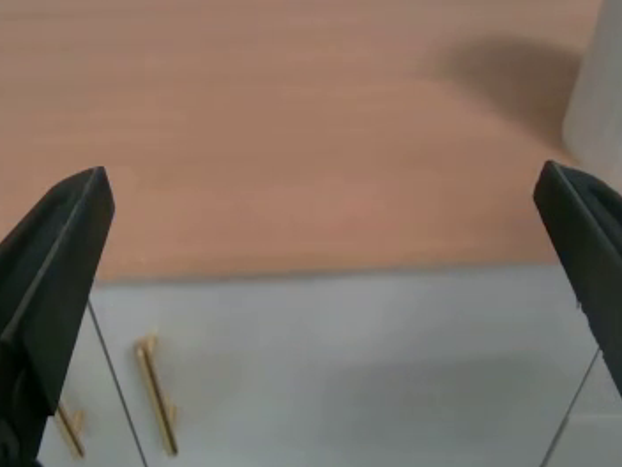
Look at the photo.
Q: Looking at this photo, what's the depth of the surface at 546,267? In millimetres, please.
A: Looks like 386 mm.
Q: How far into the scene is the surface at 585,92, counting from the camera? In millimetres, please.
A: It's 434 mm away.
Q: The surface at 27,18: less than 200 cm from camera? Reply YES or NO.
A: YES
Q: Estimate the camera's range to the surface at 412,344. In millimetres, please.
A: Its depth is about 438 mm.
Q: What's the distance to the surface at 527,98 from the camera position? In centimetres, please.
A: It's about 52.7 cm away.
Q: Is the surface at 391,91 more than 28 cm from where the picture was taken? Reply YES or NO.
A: YES
